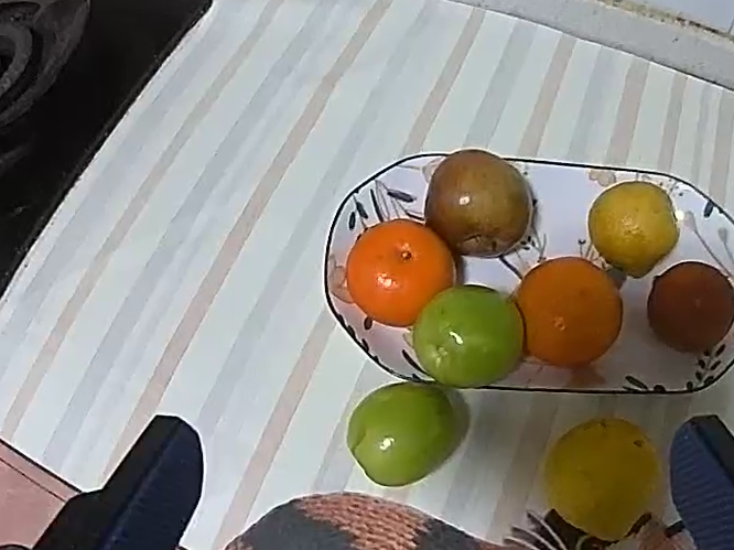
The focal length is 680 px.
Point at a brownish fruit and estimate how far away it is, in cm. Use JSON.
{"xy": [479, 200], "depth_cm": 38.5}
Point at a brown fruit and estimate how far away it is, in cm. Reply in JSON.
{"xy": [693, 304], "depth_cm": 36.6}
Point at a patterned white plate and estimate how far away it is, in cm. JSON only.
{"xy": [638, 364], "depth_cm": 39.4}
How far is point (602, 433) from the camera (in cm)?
33.0
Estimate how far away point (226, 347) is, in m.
0.40
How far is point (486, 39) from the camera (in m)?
0.54
